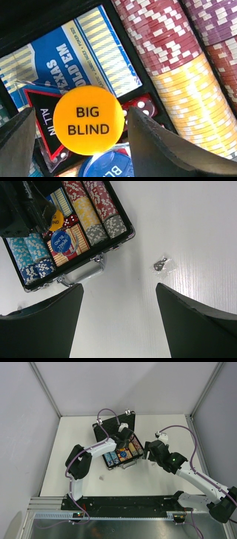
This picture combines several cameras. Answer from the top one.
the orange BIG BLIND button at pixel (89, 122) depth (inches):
7.1
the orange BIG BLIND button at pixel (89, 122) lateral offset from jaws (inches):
right 0.2
